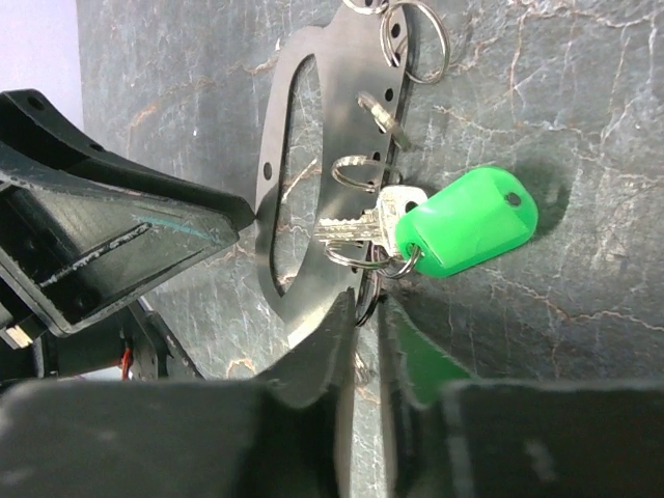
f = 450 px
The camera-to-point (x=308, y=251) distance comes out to 18.8 cm.
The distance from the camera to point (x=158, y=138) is 34.0 cm.
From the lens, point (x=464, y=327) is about 12.8 cm away.
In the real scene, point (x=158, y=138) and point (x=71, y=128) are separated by 11.9 cm, point to point.
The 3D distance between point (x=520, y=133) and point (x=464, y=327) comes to 5.6 cm.
